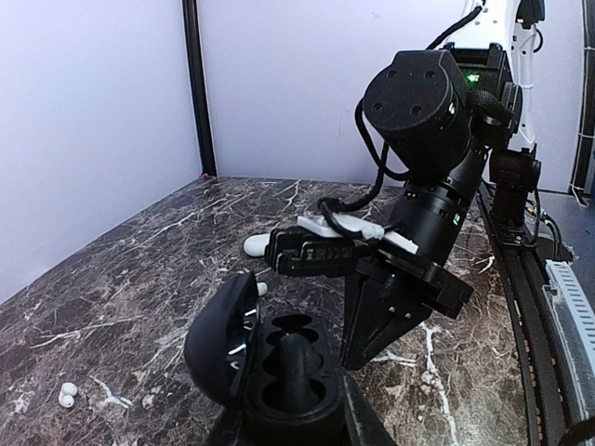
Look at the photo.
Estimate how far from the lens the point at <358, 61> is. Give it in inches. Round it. 26 inches
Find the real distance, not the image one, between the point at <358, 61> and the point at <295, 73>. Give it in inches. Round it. 6 inches
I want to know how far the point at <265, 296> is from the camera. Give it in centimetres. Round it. 38 centimetres
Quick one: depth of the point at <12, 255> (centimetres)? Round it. 41 centimetres
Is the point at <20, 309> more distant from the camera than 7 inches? yes
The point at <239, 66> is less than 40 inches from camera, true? yes
